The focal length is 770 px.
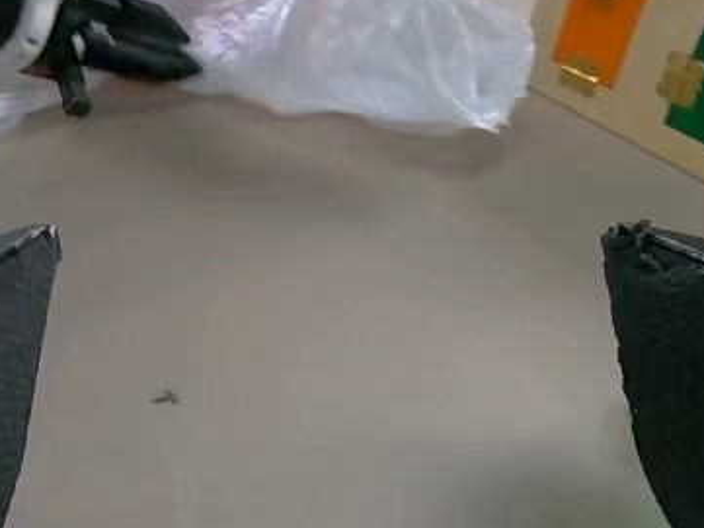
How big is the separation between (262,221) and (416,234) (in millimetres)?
68

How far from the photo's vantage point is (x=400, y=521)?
0.712ft

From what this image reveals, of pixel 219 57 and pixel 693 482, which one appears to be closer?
pixel 693 482

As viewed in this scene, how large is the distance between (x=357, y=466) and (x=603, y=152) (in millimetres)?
290

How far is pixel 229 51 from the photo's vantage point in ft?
1.319

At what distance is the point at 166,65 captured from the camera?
15.71 inches

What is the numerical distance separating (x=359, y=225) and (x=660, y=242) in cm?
24.7

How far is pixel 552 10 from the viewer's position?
1.583 feet

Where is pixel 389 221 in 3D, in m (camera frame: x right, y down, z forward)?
(0.016, -0.020, 0.348)

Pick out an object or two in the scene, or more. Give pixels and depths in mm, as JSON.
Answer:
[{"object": "bag", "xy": [365, 16], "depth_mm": 383}]

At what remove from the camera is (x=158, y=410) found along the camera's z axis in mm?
230

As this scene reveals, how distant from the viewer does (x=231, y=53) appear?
1.314 ft

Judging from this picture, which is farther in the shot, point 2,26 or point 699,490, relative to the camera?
point 2,26

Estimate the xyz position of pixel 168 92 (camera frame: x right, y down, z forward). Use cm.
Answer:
(-10.0, -9.4, 40.8)

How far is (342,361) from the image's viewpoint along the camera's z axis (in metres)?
0.266

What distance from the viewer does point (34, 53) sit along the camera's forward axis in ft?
1.095
